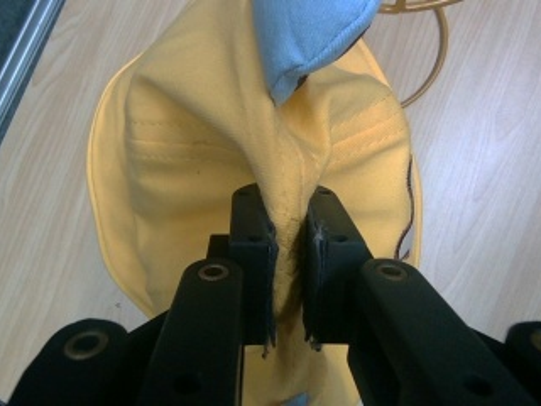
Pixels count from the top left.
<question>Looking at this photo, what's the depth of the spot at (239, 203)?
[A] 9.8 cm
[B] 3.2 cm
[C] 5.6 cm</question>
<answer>A</answer>
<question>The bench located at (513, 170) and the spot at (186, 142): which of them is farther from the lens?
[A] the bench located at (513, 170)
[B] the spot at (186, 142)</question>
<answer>A</answer>
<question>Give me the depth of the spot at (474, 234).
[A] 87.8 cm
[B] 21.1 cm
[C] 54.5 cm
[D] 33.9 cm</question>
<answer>D</answer>
